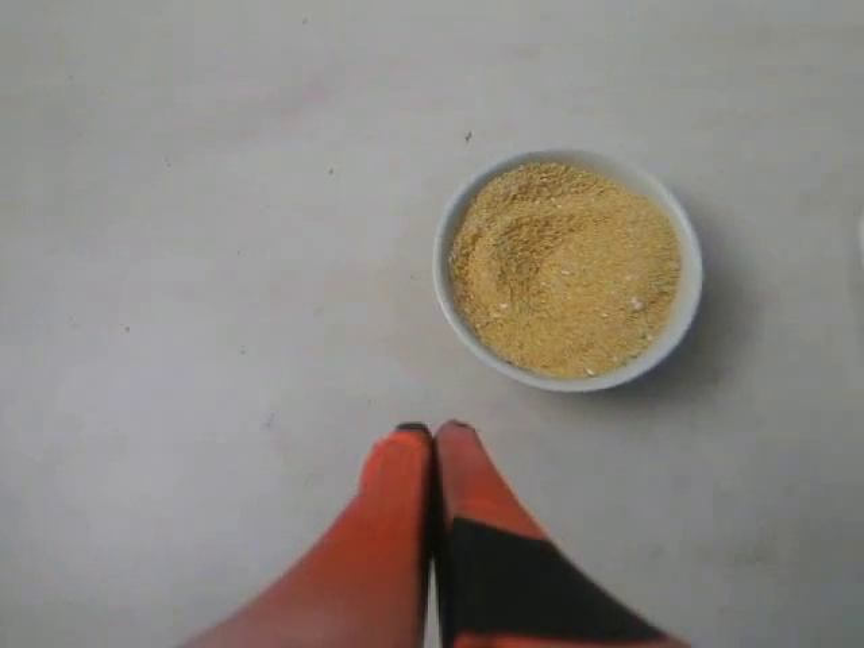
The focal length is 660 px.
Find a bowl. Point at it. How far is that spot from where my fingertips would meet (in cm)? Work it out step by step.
Where the fingertips would meet: pixel (438, 471), depth ≈ 12.0 cm
Bowl: pixel (628, 174), depth ≈ 33.5 cm
Ahead = object depth - fingertip depth = 33.5 - 12.0 = 21.5 cm
Right of the fingertips ≈ 9.8 cm
Down from the fingertips ≈ -9.2 cm
Total distance = √(ahead² + right² + down²) = √(21.5² + 9.8² + (-9.2)²) = 25.4 cm
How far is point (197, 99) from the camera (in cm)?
41.3
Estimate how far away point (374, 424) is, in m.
0.351
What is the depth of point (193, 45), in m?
0.425
